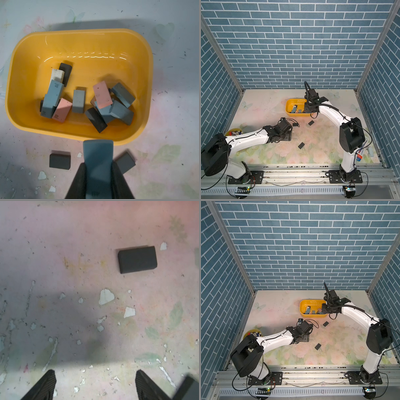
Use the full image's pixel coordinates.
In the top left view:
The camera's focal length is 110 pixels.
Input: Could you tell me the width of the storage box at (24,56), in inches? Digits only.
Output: 7
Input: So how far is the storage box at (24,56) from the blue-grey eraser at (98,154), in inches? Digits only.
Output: 9
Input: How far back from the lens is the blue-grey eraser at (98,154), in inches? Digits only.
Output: 3
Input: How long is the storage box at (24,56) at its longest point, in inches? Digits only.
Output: 10
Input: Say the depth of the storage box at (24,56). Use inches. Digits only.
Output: 9
